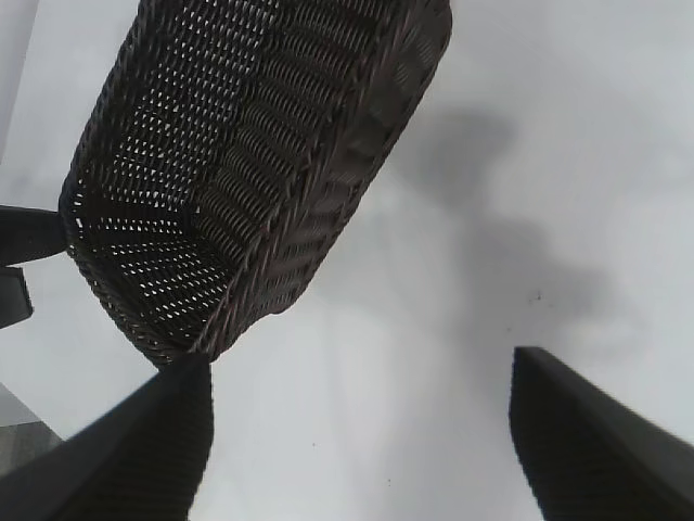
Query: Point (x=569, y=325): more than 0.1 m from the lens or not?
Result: yes
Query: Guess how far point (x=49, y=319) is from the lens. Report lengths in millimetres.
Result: 574 mm
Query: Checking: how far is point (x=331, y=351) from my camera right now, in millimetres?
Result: 348 mm
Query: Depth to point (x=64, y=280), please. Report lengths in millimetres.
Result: 573 mm
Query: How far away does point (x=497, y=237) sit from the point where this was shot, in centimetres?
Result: 30.0 cm
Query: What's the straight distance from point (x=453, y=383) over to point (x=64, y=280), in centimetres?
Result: 44.3 cm
